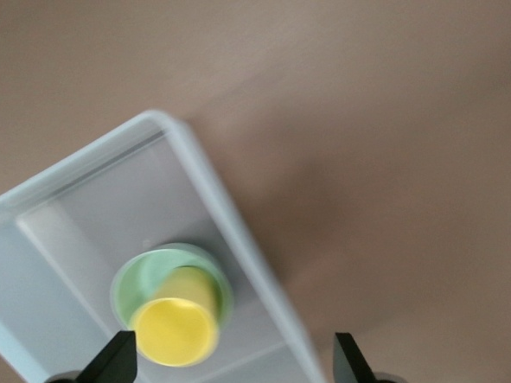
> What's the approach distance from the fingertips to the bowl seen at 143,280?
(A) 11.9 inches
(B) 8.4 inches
B
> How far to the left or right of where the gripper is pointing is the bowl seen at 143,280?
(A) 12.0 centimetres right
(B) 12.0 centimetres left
B
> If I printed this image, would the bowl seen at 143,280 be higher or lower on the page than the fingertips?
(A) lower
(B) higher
B
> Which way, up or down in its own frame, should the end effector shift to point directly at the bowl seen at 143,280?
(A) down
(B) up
A
